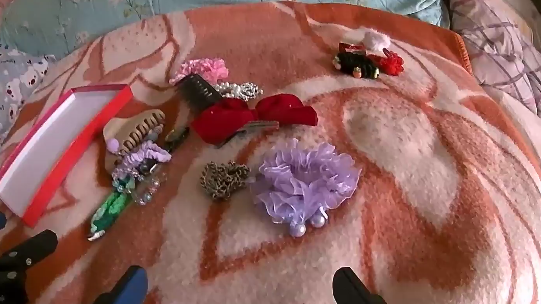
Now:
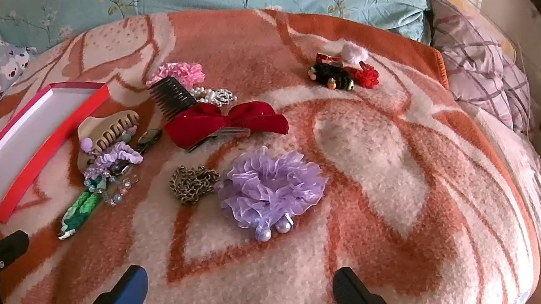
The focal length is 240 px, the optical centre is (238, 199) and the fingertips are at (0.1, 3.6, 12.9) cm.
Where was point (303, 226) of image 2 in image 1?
[337, 220]
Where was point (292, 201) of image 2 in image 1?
[326, 194]
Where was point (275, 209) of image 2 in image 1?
[309, 203]
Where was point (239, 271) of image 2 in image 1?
[273, 268]
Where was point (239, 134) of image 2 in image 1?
[268, 127]
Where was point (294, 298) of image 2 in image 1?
[329, 295]
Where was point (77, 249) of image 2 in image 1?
[107, 249]
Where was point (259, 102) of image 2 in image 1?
[286, 94]
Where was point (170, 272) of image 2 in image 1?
[203, 270]
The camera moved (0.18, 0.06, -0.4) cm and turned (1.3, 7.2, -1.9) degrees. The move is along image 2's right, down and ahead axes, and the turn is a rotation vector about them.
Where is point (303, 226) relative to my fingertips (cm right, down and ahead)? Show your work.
Match in image 1: (337, 220)
Lens distortion: small
Without the rotation = (337, 220) rotated by (-1.3, -7.2, 1.9) degrees = (303, 227)
Parallax in y = 227 - 226 = 1 px, too small to triangulate
Depth by eye: about 17.8 cm
Right of the camera: about 5.0 cm
Down from the camera: about 2.1 cm
Offset = (right, down, depth) - fingertips = (5.0, 2.1, 17.8) - (0.1, 3.6, 12.9) = (4.9, -1.5, 4.9) cm
Between the fingers? no
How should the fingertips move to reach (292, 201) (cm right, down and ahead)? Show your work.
Match in image 1: (326, 194)
Lens distortion: small
Without the rotation = (326, 194) rotated by (-1.3, -7.2, 1.9) degrees = (293, 202)
Parallax in x = 293 - 292 = 1 px, too small to triangulate
Depth by eye: about 15.9 cm
Right of the camera = (x - centre x) * depth / focal length = (292 - 238) * 15.9 / 240 = 3.6 cm
Down from the camera = (y - centre y) * depth / focal length = (201 - 199) * 15.9 / 240 = 0.1 cm
Offset = (right, down, depth) - fingertips = (3.6, 0.1, 15.9) - (0.1, 3.6, 12.9) = (3.5, -3.5, 3.0) cm
Between the fingers? no
